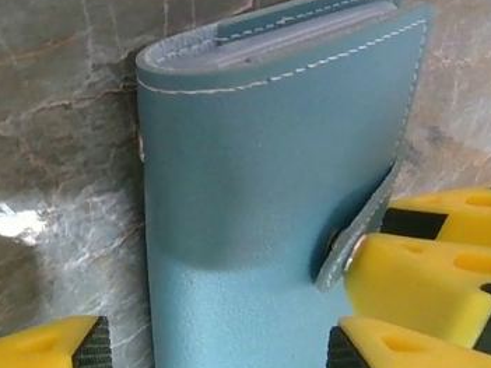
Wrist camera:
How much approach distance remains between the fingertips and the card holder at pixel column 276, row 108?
16 mm
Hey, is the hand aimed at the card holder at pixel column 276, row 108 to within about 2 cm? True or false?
False
